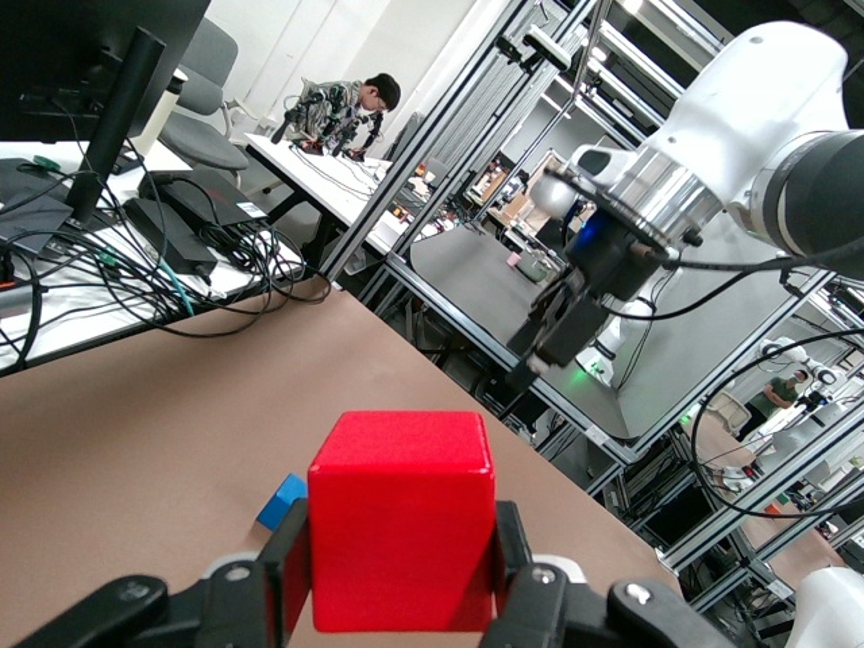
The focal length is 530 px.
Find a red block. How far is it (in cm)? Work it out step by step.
Pixel: (400, 479)
Edge pixels: (311, 521), (494, 521)
Size in the image = 494 - 311 = 183 px
True size ~ 5.0 cm
Depth = focal length * true size / size in the image = 530 * 5.0 / 183 = 14.5 cm
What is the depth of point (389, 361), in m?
1.24
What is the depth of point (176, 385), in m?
0.73
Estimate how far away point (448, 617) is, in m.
0.14
